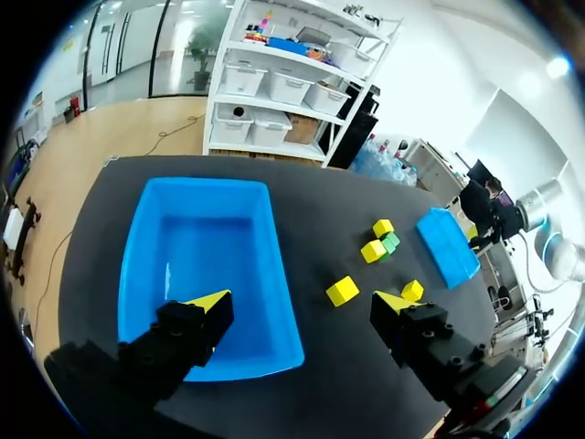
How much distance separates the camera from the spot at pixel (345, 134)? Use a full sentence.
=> The estimated depth of the spot at pixel (345, 134) from the camera is 1655 millimeters.
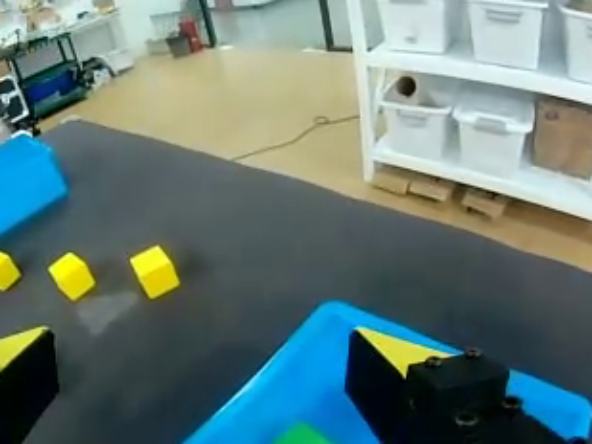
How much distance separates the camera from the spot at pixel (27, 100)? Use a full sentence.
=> The estimated depth of the spot at pixel (27, 100) from the camera is 2820 millimeters.
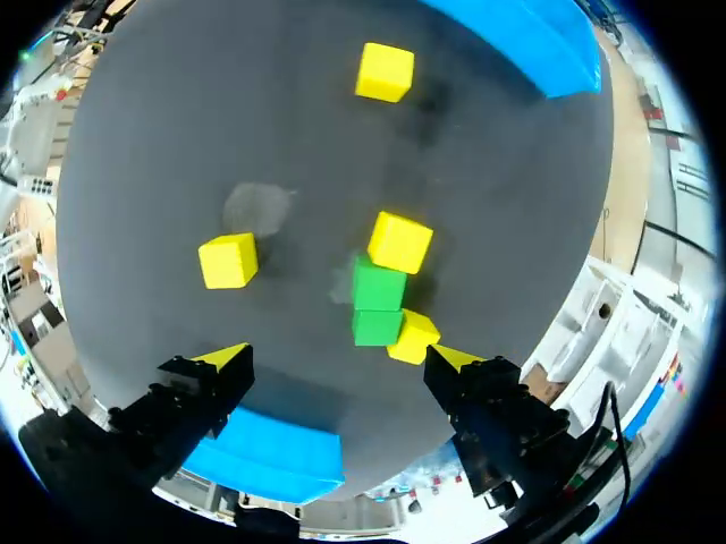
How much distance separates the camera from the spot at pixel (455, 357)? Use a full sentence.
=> The estimated depth of the spot at pixel (455, 357) from the camera is 84 millimeters.
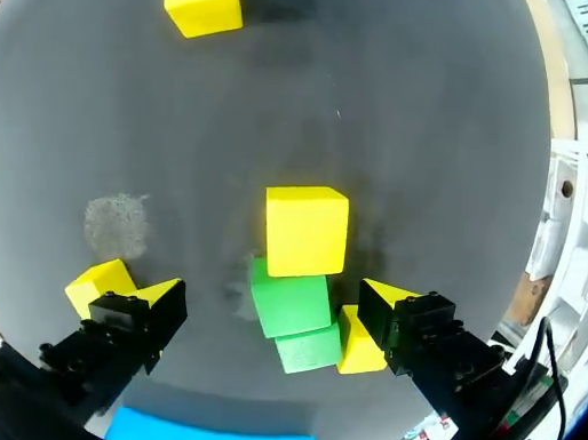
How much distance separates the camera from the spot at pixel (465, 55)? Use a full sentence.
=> The estimated depth of the spot at pixel (465, 55) from the camera is 90 millimeters.
